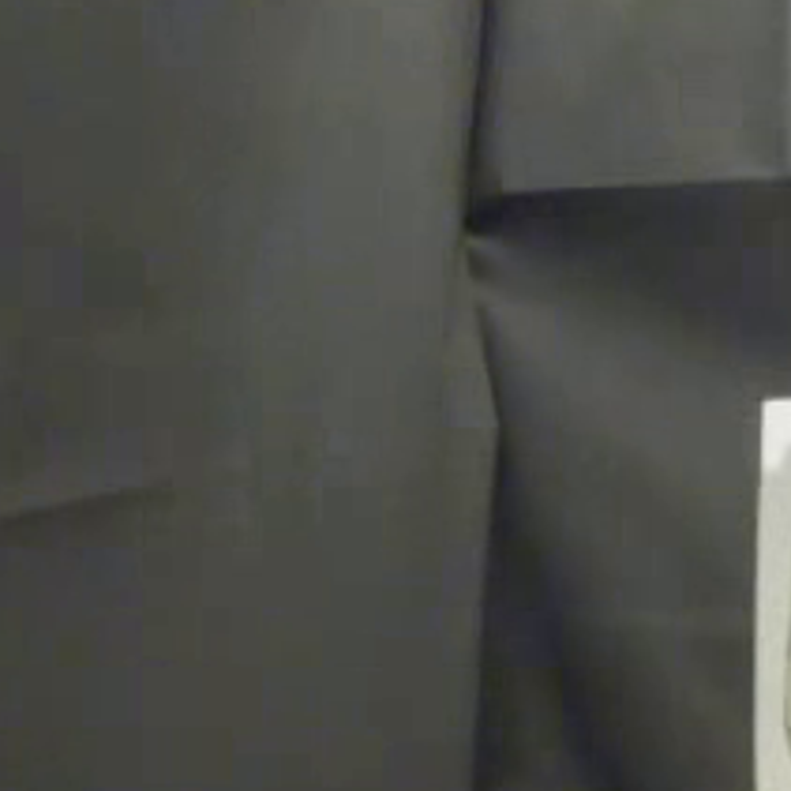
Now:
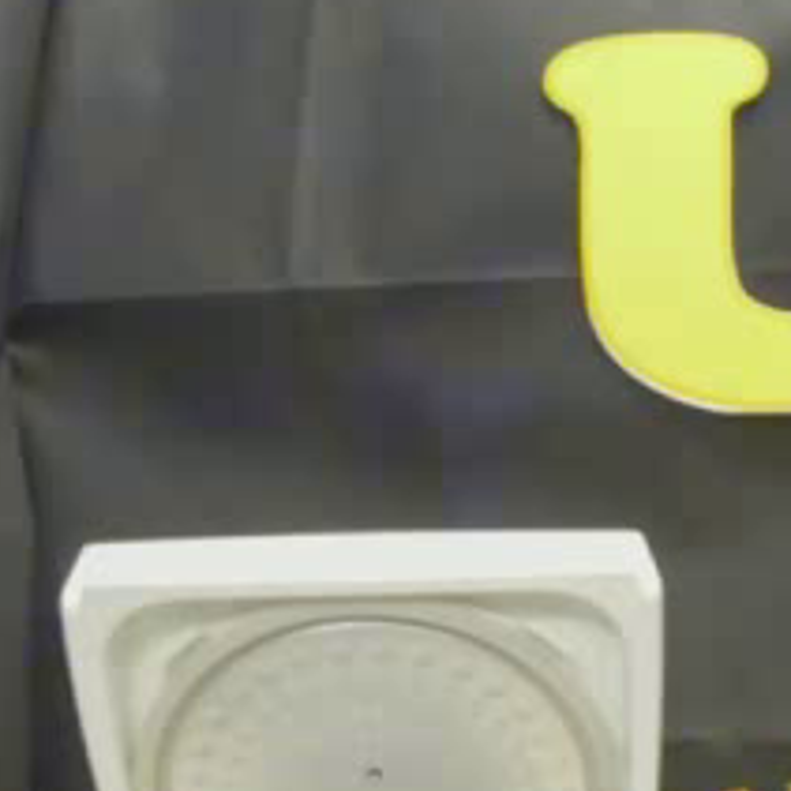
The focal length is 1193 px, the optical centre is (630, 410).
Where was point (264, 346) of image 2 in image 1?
[761, 243]
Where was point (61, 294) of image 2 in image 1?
[531, 184]
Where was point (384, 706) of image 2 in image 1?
out of view
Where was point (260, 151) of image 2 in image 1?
[748, 45]
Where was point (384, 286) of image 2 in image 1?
out of view
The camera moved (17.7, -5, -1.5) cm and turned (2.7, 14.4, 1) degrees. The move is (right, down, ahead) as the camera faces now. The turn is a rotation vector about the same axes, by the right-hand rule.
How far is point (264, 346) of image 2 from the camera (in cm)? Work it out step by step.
Match in image 1: (761, 243)
Lens distortion: too large to triangulate
Depth by eye: about 100.7 cm
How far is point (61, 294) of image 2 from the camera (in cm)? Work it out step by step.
Match in image 1: (531, 184)
Lens distortion: too large to triangulate
Depth by eye: about 103.5 cm
